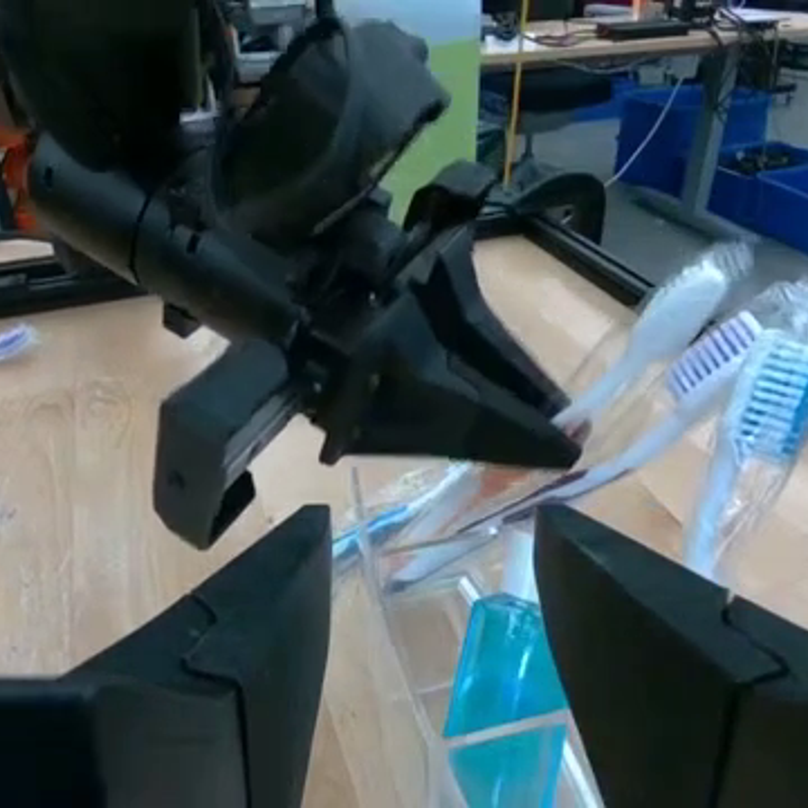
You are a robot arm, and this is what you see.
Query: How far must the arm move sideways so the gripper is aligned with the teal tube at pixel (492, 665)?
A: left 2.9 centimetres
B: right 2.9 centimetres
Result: B
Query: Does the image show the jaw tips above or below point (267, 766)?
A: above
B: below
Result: A
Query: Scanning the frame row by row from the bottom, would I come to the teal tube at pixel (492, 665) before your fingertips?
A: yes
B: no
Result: A
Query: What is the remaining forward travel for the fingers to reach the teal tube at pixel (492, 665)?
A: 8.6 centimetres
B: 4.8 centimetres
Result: A
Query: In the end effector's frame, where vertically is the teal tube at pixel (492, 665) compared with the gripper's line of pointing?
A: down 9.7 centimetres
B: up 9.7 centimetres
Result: A
